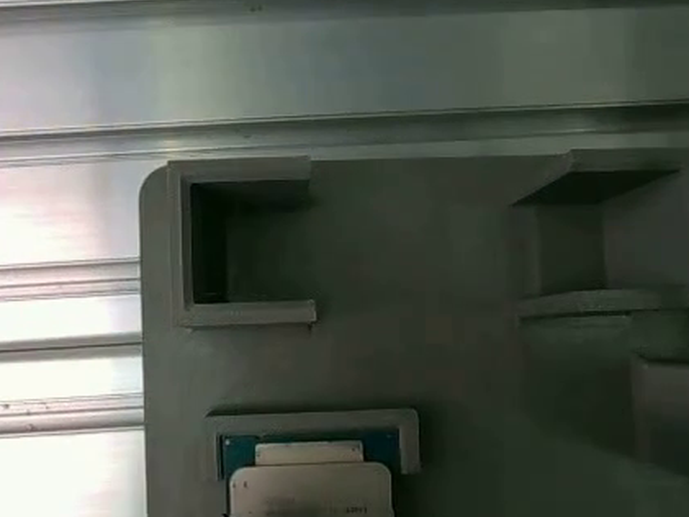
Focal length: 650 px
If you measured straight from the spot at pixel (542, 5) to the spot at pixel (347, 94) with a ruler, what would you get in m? Roughly 0.068 m
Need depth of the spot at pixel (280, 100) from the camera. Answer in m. Roughly 0.197 m
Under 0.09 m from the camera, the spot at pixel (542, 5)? Nope
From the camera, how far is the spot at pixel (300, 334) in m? Roughly 0.184 m
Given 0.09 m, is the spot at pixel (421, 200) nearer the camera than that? Nope
